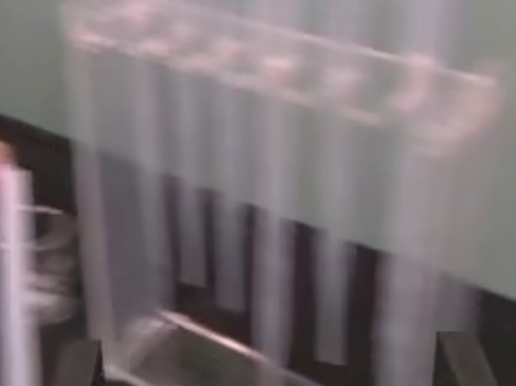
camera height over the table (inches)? It's 12 inches up.
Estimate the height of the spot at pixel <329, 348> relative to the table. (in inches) Its height is 0 inches.
